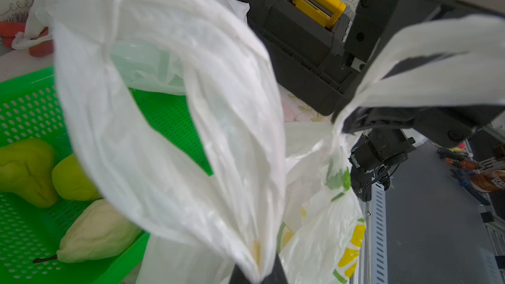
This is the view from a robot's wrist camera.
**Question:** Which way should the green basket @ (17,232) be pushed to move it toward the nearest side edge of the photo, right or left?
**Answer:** left

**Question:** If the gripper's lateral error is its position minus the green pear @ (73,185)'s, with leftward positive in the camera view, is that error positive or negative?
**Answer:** negative

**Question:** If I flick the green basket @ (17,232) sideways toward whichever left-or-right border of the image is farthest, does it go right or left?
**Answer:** right

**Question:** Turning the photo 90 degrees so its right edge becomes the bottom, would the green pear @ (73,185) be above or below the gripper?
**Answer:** above

